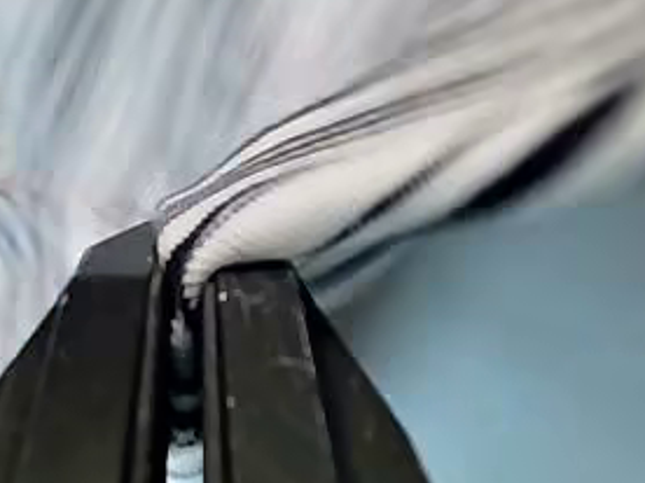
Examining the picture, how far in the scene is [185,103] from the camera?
0.153m

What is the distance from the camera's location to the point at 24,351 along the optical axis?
0.216 feet

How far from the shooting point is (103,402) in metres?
0.060

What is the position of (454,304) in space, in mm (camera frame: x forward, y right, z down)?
(124, 21, 10)

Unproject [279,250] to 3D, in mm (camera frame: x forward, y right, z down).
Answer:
(80, -5, 1)

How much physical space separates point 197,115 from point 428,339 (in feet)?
0.222

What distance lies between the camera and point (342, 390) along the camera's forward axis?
2.55 inches

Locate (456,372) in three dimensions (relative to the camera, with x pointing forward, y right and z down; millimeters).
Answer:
(120, 21, 21)

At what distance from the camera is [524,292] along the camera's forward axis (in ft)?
0.394

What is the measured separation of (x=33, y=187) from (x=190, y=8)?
6.0cm

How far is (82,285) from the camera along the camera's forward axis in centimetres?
7.2

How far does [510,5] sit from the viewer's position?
12.5 centimetres

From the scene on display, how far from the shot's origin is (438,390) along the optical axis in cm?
12.0

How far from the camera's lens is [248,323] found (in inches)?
2.76
